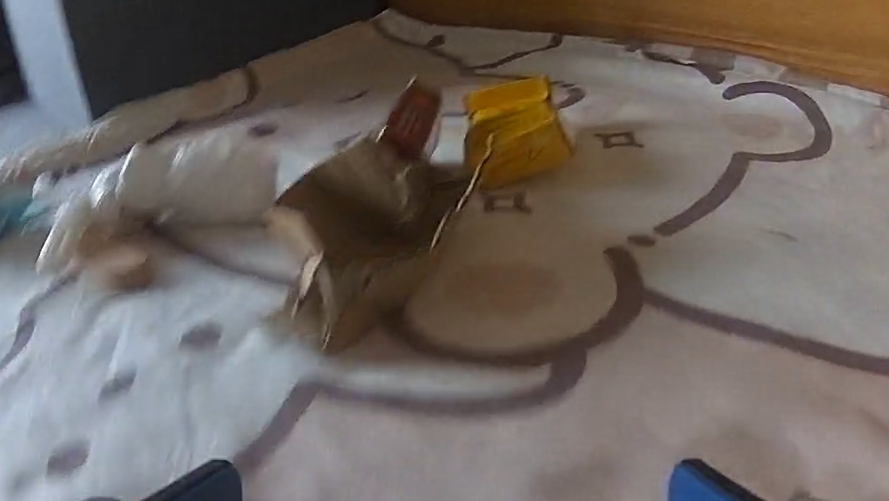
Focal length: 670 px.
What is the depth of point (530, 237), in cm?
30.7
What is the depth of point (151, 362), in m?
0.262
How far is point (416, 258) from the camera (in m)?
0.275
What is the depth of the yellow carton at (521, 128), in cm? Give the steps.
Real span ≈ 5.3 cm
Edge pixels: (464, 147), (559, 116)
Span in the image = sqrt((559 - 464)^2 + (147 - 116)^2) = 100 px
Depth = focal length * real span / span in the image = 670 * 5.3 / 100 = 35.5 cm
